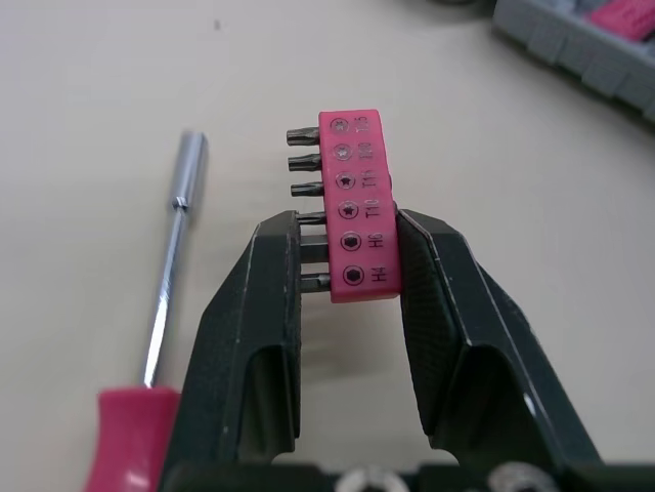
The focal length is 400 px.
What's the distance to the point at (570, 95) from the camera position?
Around 16.3 centimeters.
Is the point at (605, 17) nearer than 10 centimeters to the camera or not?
No.
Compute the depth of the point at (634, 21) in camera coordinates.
Around 16.0 centimeters.
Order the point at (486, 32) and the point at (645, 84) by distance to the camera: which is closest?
The point at (645, 84).
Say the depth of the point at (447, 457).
Around 7.6 centimeters.
